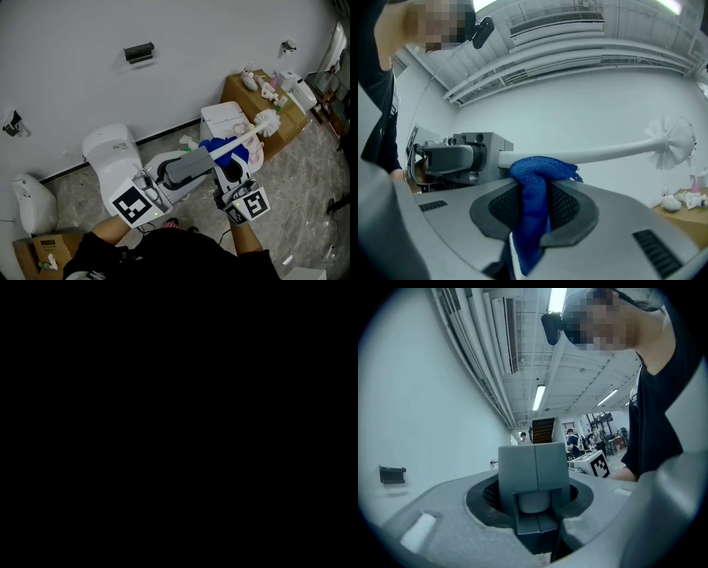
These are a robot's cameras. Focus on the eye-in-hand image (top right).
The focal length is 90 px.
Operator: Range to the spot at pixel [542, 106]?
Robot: 118.7 cm
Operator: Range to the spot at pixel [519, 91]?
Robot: 145.4 cm
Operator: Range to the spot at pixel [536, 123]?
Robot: 111.8 cm
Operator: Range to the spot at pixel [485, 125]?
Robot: 142.2 cm
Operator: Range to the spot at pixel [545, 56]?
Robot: 101.5 cm
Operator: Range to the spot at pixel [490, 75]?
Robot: 145.5 cm
